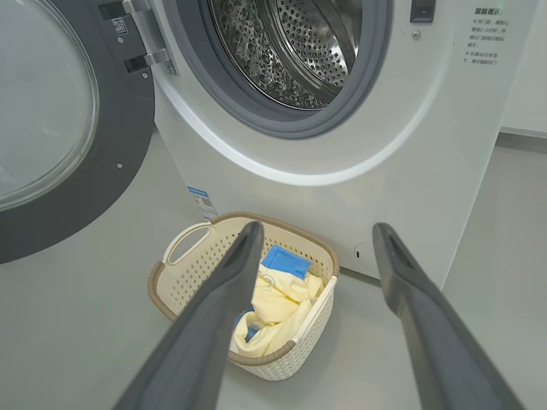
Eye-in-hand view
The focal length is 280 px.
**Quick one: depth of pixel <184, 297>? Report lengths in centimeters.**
about 49.7 cm

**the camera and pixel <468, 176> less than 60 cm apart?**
yes

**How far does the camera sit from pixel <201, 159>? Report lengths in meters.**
about 0.525 m

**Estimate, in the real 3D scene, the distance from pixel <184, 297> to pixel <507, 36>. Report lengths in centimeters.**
about 53.3 cm

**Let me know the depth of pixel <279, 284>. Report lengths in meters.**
about 0.416 m

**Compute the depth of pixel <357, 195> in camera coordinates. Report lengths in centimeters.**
about 38.2 cm

